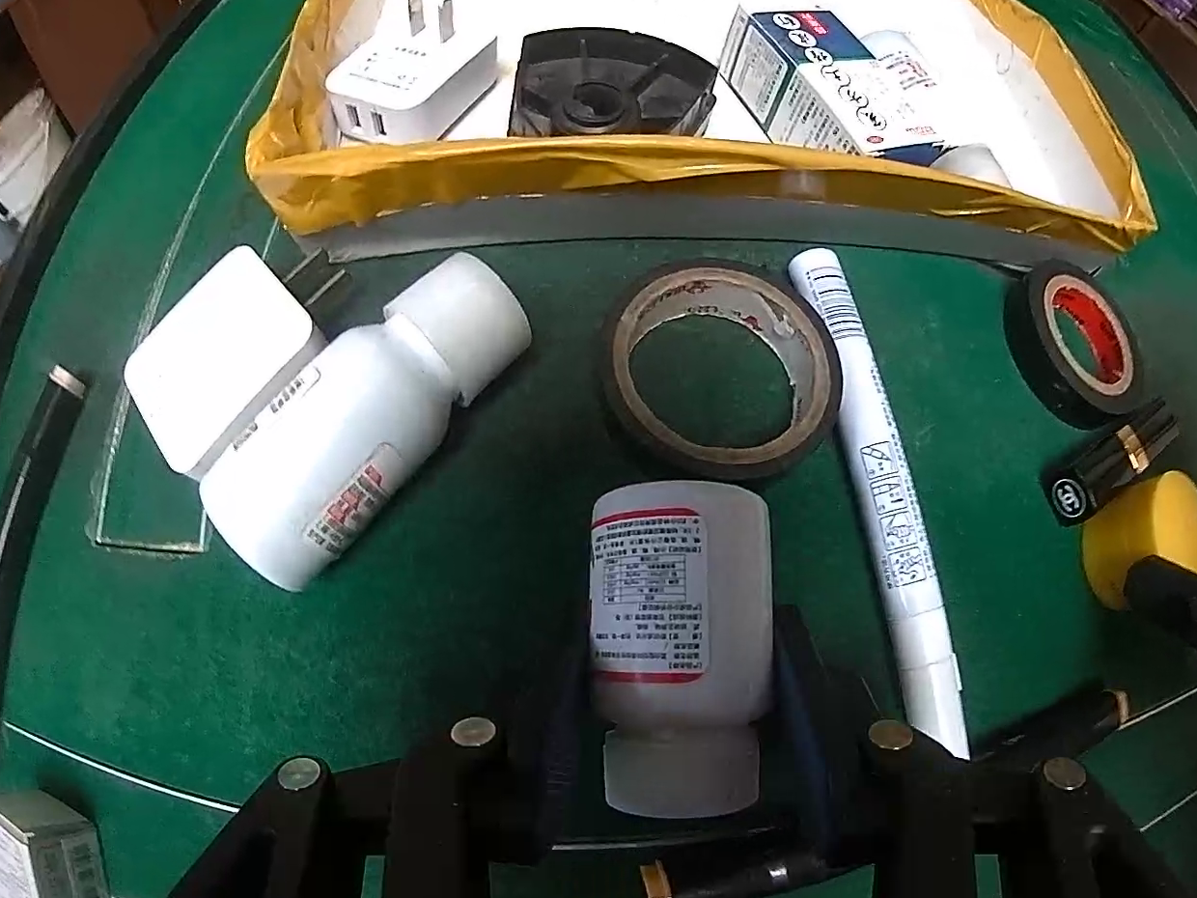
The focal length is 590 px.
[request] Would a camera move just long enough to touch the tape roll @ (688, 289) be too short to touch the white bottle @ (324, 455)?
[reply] no
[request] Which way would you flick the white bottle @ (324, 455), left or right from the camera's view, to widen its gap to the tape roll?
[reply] left
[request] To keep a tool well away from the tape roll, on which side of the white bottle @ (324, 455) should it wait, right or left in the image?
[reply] left
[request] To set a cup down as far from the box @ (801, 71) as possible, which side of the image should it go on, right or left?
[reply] left
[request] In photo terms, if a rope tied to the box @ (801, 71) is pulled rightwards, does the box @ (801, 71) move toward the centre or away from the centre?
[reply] away from the centre
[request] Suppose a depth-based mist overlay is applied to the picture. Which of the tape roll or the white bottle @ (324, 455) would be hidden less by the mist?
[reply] the white bottle
